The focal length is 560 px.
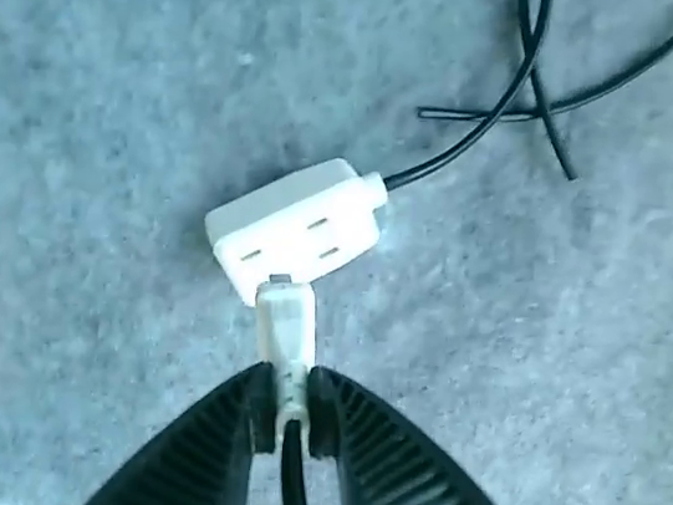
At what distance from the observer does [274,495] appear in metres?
0.218

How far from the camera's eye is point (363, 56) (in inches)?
7.22

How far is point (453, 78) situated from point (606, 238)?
9.0 cm

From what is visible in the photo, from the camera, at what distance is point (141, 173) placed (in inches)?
7.01

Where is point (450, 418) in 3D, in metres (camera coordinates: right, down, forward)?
(0.047, 0.068, 0.227)

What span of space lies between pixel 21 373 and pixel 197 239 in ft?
0.240

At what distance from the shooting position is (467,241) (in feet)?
0.684

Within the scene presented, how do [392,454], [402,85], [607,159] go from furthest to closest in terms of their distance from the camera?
[607,159]
[402,85]
[392,454]

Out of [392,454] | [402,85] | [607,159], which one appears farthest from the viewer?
[607,159]

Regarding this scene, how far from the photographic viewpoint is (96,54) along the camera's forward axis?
6.57 inches

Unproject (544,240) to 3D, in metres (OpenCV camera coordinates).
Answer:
(0.079, -0.004, 0.215)

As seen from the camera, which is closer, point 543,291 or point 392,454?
point 392,454

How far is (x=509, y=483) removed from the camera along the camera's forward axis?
24.3cm

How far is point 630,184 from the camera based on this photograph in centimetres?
21.7

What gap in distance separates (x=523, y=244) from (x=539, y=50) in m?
0.068

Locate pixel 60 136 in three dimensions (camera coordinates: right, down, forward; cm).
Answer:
(-8.3, -3.5, 17.0)

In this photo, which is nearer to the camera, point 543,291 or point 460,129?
point 460,129

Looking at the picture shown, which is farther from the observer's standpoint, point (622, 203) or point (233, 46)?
point (622, 203)

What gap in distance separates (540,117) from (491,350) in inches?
3.54

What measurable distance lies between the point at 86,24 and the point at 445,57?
111mm

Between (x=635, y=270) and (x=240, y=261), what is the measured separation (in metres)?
0.160

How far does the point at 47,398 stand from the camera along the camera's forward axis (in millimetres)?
189

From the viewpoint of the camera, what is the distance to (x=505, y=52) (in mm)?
193
